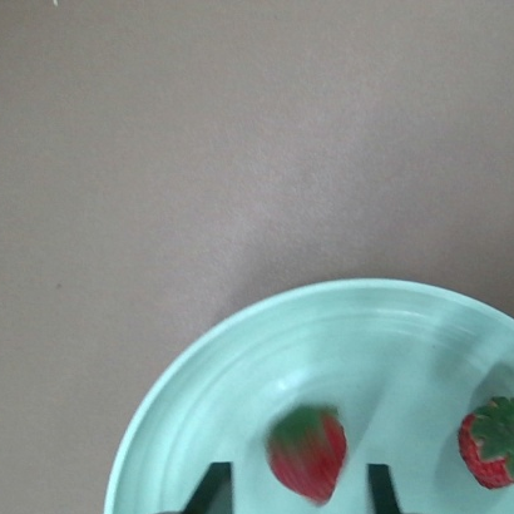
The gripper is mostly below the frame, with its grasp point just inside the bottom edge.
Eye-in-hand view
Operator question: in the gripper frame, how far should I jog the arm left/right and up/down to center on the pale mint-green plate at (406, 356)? You'd move 41 millimetres right and 39 millimetres up.
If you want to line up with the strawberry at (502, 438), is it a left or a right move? Right, judging by the image.
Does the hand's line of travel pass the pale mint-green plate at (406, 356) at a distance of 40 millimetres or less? No
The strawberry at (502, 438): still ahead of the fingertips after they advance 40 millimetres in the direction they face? No
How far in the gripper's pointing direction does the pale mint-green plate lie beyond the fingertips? About 33 millimetres along the axis.
